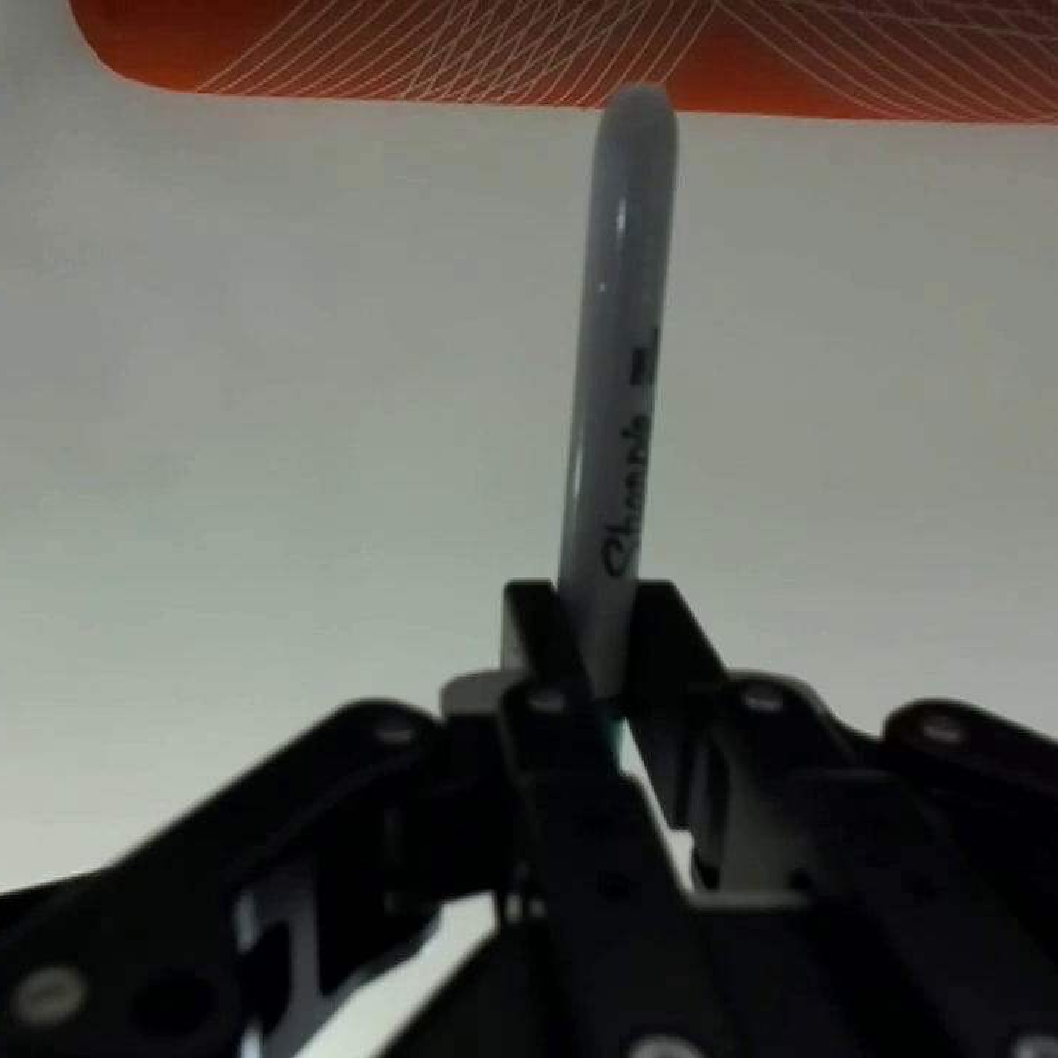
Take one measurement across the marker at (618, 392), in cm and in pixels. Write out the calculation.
Actual size ≈ 1.1 cm
Opposite edges: (575, 389), (654, 395)
Apparent size = √((654 − 575)² + (395 − 389)²) = 79 px
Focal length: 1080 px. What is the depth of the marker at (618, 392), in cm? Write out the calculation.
Depth = focal length × actual size / apparent size = 1080 × 1.1 / 79 = 15.0 cm
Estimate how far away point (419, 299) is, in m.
0.986
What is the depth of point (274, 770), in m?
0.113
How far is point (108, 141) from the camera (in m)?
0.946
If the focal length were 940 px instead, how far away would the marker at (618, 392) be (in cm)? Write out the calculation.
Depth = focal length × actual size / apparent size = 940 × 1.1 / 79 = 13.1 cm
